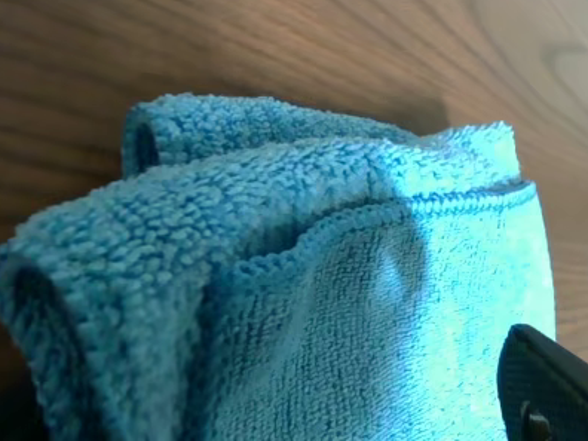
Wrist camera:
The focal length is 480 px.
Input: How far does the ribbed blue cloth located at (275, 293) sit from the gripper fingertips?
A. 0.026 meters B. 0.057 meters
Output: A. 0.026 meters
